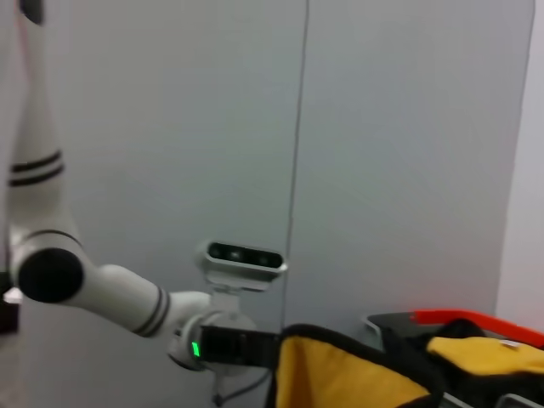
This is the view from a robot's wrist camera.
| pixel (x=359, y=316) range from camera (cm) | 85.5 |
| depth reading for pixel (x=215, y=165) (cm) | 78.2 |
| depth to pixel (x=148, y=185) (cm) | 76.2 |
